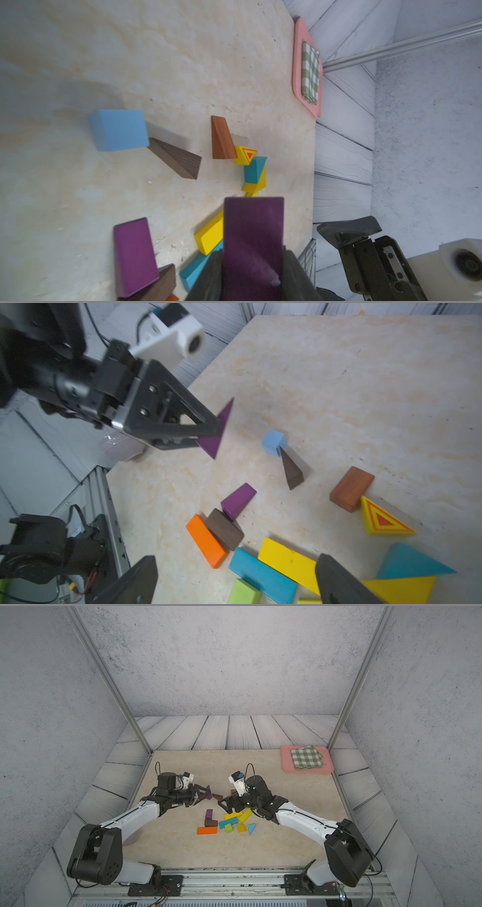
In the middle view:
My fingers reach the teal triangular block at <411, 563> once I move 16.6 cm right, 6.4 cm down and 4.3 cm forward.
